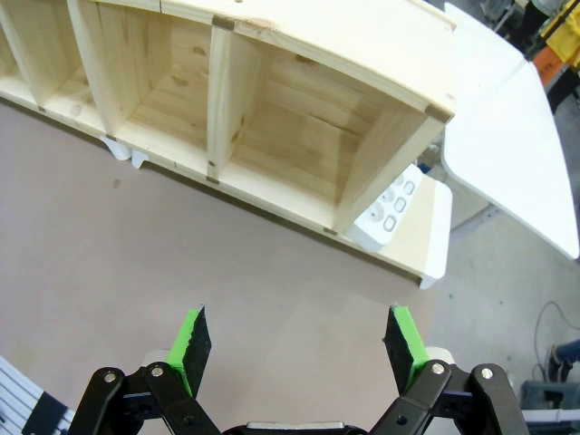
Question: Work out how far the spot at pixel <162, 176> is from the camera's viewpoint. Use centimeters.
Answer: Somewhere near 52.4 centimeters.

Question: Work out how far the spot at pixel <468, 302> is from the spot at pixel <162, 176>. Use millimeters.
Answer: Just about 1720 millimeters.

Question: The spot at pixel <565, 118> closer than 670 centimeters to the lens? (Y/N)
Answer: Y

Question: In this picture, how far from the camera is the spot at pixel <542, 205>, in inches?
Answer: That's 30.8 inches.

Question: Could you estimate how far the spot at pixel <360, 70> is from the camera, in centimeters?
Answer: The spot at pixel <360, 70> sits about 23.5 centimeters away.

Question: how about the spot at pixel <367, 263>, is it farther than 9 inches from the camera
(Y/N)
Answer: Y

